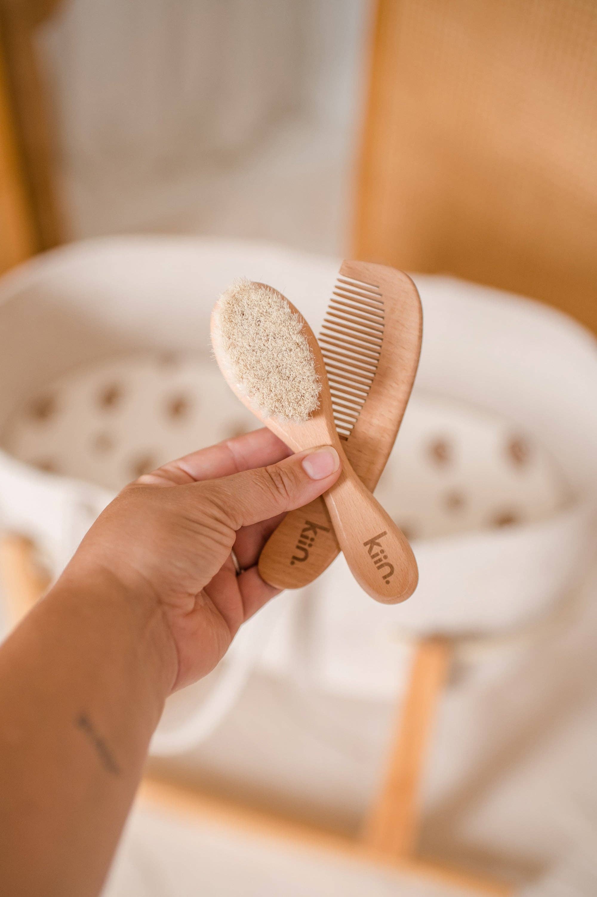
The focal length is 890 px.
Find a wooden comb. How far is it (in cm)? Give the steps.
Pixel: (358, 404)
Edges: (296, 587), (393, 269)
Span in the image = √((393 − 296)² + (587 − 269)²) = 332 px
Real span ≈ 13.9 cm
Distance from the camera = focal length × real span / span in the image = 890 × 13.9 / 332 = 37.3 cm
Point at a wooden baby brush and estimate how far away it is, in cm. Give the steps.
Pixel: (308, 421)
Edges: (232, 286), (402, 598)
Span in the image = √((402 − 232)² + (598 − 286)²) = 355 px
Real span ≈ 14.2 cm
Distance from the camera = focal length × real span / span in the image = 890 × 14.2 / 355 = 35.6 cm
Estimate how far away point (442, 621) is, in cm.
54.5
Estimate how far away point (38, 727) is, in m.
0.284
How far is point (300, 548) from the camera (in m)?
0.374
